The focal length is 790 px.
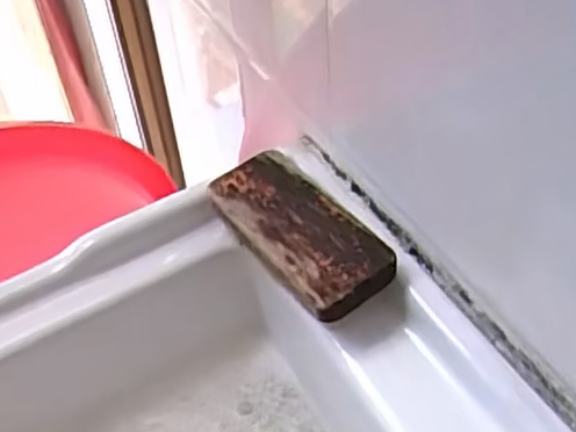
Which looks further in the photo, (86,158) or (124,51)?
(124,51)

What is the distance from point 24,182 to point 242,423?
0.294 m

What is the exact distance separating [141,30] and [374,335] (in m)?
0.506

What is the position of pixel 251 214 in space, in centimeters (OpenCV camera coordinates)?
(-2.4, -0.1, 52.4)

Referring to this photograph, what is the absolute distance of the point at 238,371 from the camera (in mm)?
597

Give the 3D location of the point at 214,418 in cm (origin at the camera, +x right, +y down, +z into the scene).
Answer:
(-5.2, 14.4, 56.7)

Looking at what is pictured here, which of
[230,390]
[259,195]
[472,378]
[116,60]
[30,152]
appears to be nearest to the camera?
[472,378]

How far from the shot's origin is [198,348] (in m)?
0.596

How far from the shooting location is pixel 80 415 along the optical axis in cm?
57.0

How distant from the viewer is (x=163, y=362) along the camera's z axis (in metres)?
0.591

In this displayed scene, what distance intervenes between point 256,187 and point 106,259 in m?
0.115

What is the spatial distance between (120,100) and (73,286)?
0.413 meters

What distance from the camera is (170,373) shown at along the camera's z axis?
23.19 inches

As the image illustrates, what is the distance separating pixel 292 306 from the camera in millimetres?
606

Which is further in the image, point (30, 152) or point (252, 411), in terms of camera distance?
point (30, 152)

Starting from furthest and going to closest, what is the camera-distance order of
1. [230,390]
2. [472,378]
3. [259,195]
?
[230,390]
[259,195]
[472,378]

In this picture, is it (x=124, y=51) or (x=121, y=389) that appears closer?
(x=121, y=389)

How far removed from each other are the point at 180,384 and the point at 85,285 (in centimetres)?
10.7

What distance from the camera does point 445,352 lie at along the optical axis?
477 mm

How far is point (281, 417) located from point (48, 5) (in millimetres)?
452

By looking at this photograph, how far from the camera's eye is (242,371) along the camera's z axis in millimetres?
598

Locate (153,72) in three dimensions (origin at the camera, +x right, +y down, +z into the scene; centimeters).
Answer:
(-15.4, -16.5, 91.4)

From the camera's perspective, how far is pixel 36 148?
69.8 centimetres
